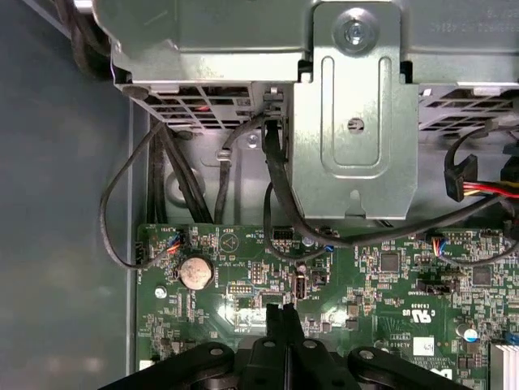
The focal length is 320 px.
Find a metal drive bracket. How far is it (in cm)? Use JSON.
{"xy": [353, 123], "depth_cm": 12.5}
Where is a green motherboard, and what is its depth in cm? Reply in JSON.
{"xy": [386, 296], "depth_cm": 20.7}
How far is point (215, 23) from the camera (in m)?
0.124
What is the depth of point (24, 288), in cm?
11.8
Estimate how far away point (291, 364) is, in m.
0.112
